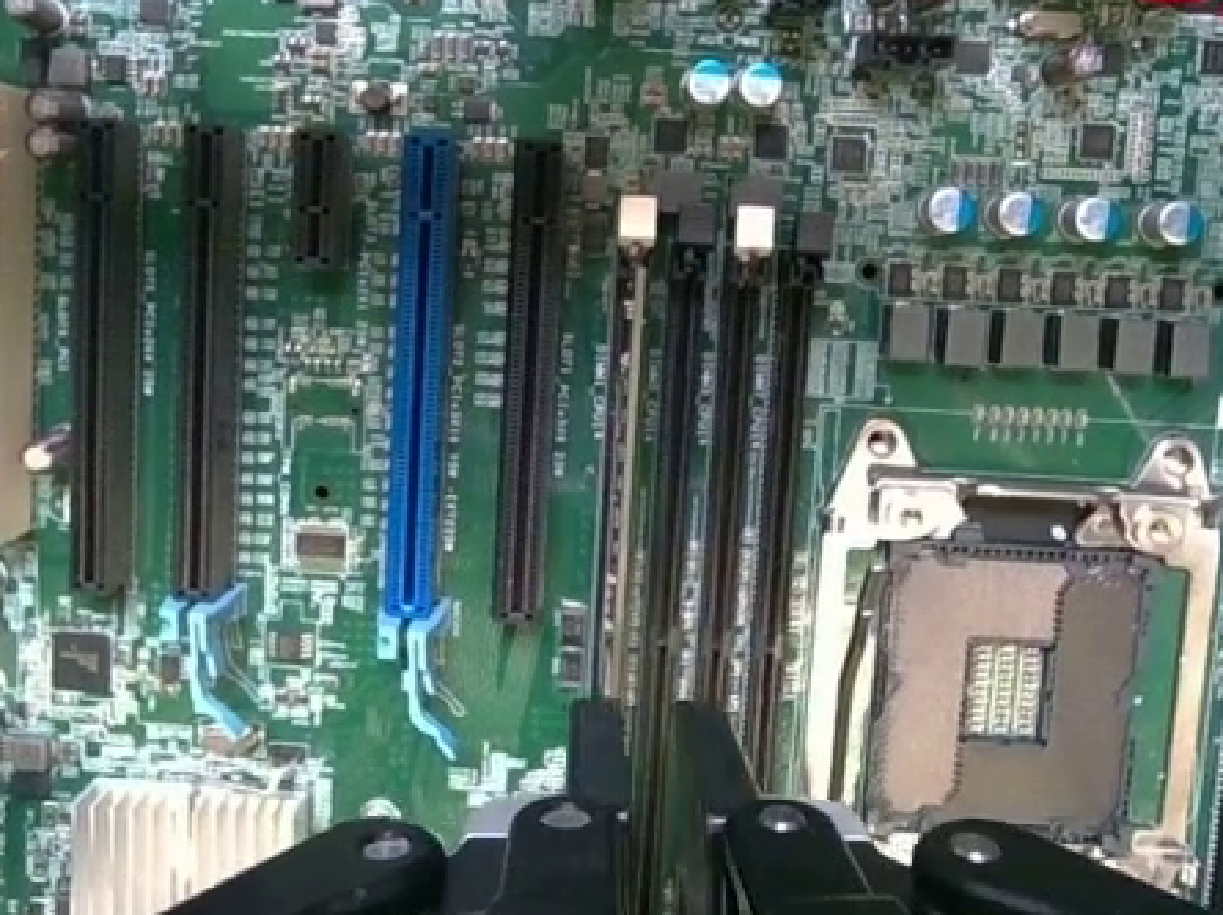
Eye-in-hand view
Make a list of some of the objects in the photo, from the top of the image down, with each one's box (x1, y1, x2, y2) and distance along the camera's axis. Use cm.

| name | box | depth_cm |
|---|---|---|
| black expansion slot | [69, 121, 143, 594] | 20.2 |
| black expansion slot | [173, 124, 245, 596] | 20.3 |
| black expansion slot | [289, 129, 352, 269] | 19.9 |
| blue expansion slot | [379, 132, 459, 659] | 19.9 |
| black expansion slot | [492, 140, 563, 626] | 19.9 |
| black memory slot | [745, 256, 822, 786] | 20.9 |
| black memory slot | [695, 256, 764, 712] | 20.4 |

